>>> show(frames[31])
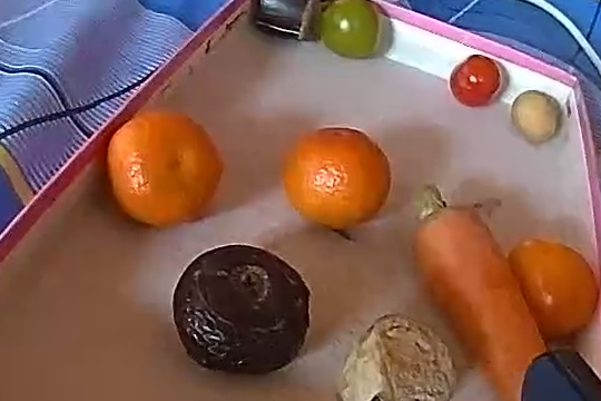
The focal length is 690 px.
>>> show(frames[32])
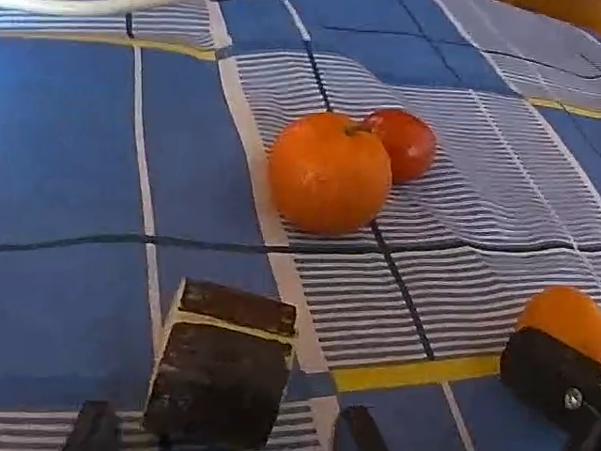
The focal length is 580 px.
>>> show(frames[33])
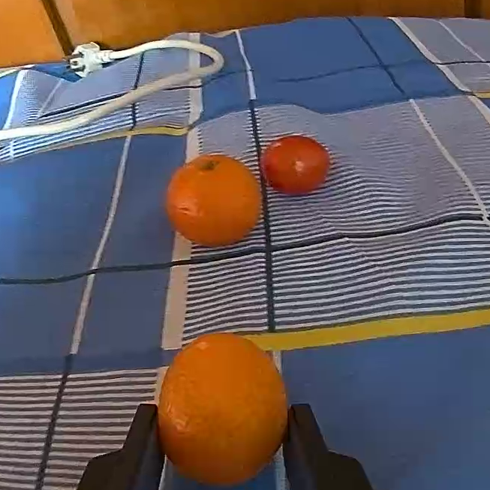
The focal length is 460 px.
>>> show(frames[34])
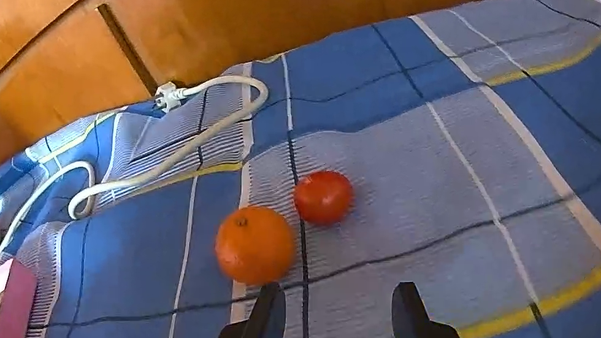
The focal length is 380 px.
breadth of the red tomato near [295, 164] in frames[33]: 3.2 cm
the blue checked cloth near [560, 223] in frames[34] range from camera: 15.0 cm
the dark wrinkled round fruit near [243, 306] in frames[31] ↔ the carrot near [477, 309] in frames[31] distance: 8.0 cm
